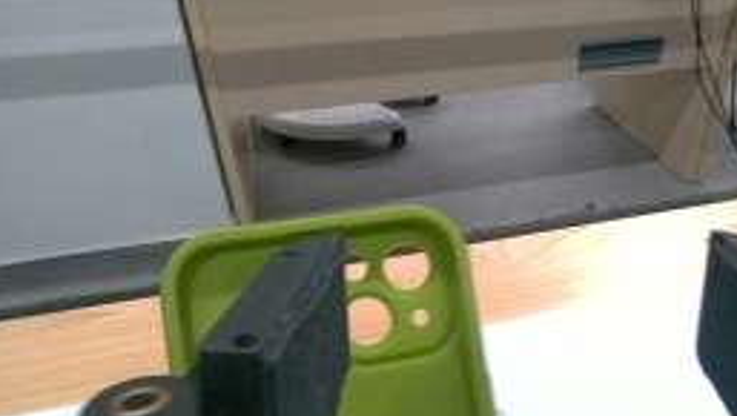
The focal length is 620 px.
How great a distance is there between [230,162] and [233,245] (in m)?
1.233

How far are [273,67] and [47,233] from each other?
57.6 cm

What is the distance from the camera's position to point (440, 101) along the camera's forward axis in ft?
7.130

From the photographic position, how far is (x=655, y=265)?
14.19 inches

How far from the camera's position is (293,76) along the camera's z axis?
4.323 feet

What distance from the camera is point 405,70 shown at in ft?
4.415

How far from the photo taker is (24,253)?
138.8cm

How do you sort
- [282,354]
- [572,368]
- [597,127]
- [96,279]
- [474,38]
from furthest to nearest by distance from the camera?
[597,127] → [96,279] → [474,38] → [572,368] → [282,354]

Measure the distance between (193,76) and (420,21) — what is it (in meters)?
0.455

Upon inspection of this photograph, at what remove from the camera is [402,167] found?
5.806ft

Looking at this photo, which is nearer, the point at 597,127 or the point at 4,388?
the point at 4,388

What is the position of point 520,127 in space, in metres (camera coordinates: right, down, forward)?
(0.485, -0.257, 1.950)

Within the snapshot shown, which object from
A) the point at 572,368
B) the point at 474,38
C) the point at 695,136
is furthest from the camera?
the point at 695,136

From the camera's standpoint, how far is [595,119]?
6.457 ft

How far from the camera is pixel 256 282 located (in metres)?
0.088

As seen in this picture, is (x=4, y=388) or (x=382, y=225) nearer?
(x=382, y=225)

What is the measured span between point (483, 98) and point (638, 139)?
57.5 centimetres

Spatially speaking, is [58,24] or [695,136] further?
[695,136]

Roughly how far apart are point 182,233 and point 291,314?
1.403 metres

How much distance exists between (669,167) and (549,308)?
1.530 meters

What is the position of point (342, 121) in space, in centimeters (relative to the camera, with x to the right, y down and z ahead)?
(-6.6, -24.1, 179.7)

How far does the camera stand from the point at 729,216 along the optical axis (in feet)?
1.314

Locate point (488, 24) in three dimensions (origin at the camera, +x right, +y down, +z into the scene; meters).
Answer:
(0.257, -0.389, 1.316)
